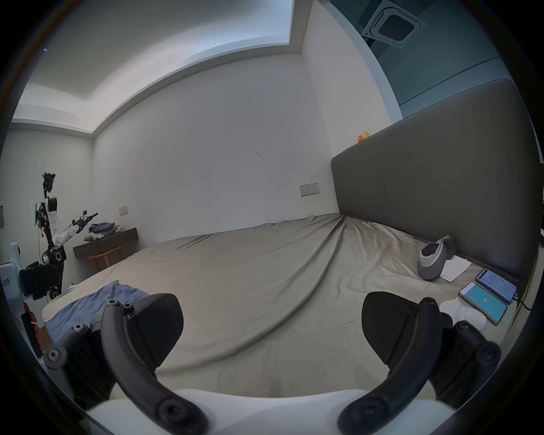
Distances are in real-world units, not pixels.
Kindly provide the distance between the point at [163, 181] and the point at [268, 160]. Taking depth into account, the point at [163, 181] and the point at [268, 160] are 1.09 m apart.
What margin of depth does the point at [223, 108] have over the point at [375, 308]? The difference in camera distance, the point at [223, 108] minus the point at [375, 308], is 1.22 m.
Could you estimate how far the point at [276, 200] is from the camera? The point at [276, 200] sits 1.43 m from the camera.
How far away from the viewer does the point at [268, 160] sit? The point at [268, 160] is at a depth of 1.38 m.
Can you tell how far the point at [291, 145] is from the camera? Seen from the camera, the point at [291, 145] lies at a depth of 1.35 m.
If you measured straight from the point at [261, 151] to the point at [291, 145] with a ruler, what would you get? Between the point at [261, 151] and the point at [291, 145], the distance is 0.28 m.
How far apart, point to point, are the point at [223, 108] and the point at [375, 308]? The direct distance between the point at [223, 108] and the point at [375, 308] works out to 1.74 m.
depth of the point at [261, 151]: The z-distance from the camera to the point at [261, 151] is 1.37 m.
